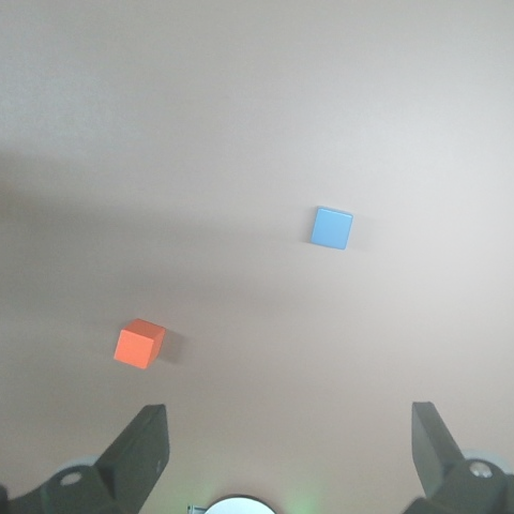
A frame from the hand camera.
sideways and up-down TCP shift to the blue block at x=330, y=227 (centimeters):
right 3.2 / up 5.5
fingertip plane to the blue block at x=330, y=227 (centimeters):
41.4
